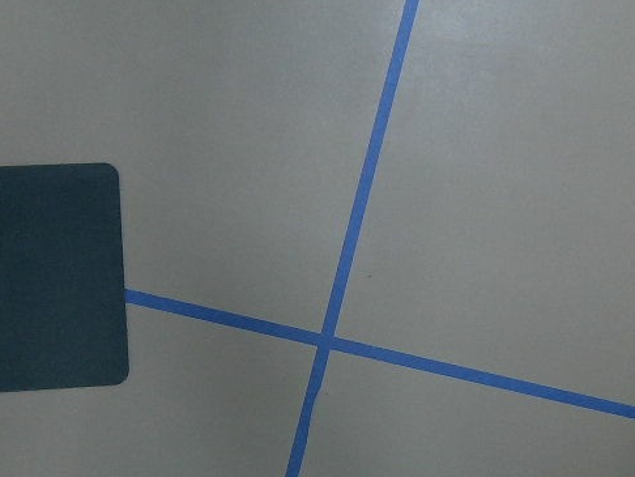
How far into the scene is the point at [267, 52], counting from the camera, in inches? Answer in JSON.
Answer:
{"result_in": 18.4}
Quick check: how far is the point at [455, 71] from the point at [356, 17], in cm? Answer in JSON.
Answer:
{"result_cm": 8.8}
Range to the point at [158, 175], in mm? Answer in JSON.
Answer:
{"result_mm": 462}
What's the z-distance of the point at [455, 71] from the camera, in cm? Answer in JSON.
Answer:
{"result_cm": 47.5}
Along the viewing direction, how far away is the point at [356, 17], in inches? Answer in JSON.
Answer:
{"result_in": 18.6}
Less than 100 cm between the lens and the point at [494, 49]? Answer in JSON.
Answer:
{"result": true}
